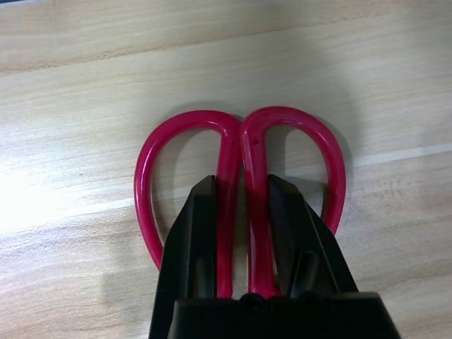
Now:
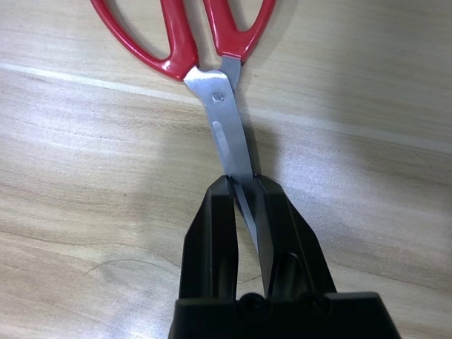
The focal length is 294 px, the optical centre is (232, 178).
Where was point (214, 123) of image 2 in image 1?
moved
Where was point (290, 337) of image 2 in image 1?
on the gripper
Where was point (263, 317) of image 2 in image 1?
on the gripper
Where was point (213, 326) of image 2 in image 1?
on the gripper
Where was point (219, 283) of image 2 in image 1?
on the gripper
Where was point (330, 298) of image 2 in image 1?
on the gripper
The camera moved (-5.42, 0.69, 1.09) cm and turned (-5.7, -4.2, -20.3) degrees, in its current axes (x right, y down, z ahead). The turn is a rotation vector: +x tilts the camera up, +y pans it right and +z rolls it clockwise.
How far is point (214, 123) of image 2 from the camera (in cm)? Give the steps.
Same point in image 1: it moved, so can't triangulate
Depth by eye: about 13.2 cm
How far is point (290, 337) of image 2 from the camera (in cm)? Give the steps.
Same point in image 1: it moves with the camera, so can't triangulate
Depth by eye: about 6.0 cm
